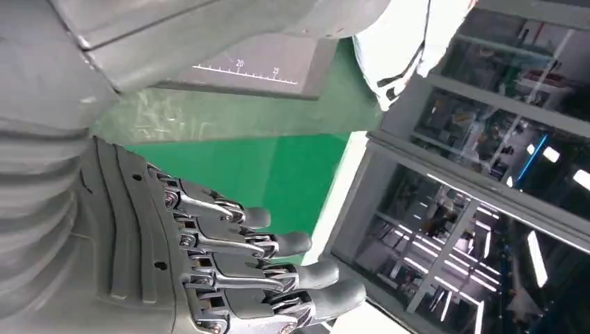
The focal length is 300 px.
Q: Where along the depth axis is the point at (223, 163), counting from the camera? Roughly is fine.
A: 40 centimeters
